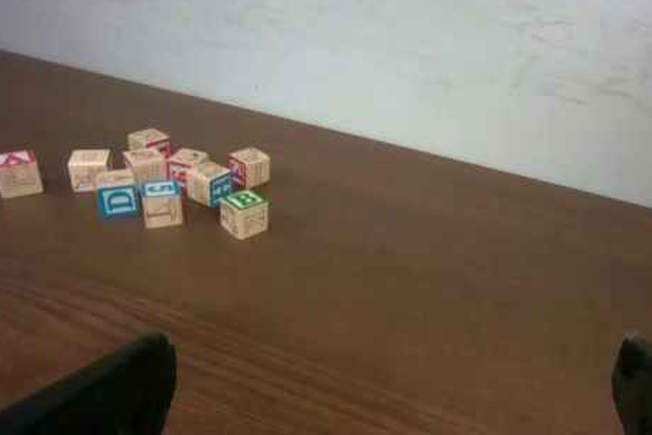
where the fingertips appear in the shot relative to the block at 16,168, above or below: Below.
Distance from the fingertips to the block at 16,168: 44.9 centimeters.
